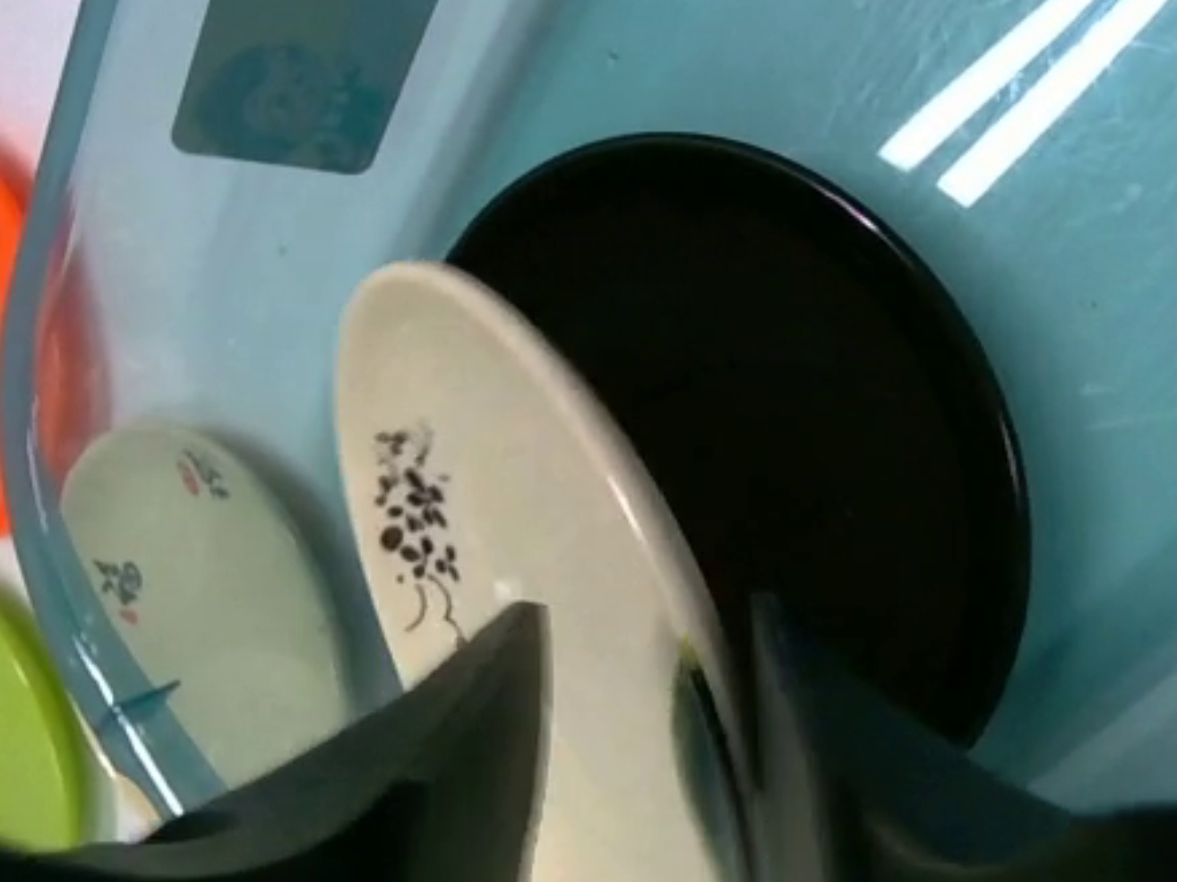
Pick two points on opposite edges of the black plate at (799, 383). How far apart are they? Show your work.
Real size ≈ 13.0 cm
Opposite edges: (603, 143), (999, 696)
Size in pixels = sqrt((999 - 603)^2 + (696 - 143)^2) = 680 px
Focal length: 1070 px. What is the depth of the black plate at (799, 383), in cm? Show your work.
Distance from the camera = focal length * real size / size in pixels = 1070 * 13.0 / 680 = 20.5 cm
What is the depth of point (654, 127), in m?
0.232
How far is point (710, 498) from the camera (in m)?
0.220
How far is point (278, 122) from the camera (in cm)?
22.4
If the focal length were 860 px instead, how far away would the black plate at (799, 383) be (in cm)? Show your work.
Distance from the camera = focal length * real size / size in pixels = 860 * 13.0 / 680 = 16.4 cm
